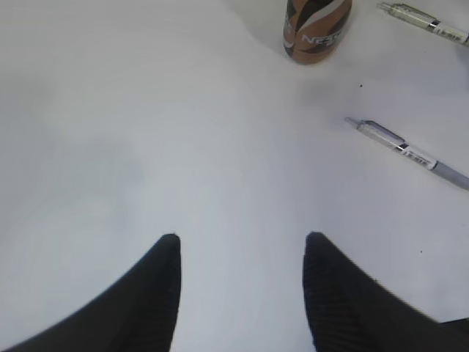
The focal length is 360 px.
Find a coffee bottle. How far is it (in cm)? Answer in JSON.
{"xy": [316, 29], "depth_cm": 31.5}
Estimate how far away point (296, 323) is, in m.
0.358
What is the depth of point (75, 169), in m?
0.392
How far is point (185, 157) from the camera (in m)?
0.386
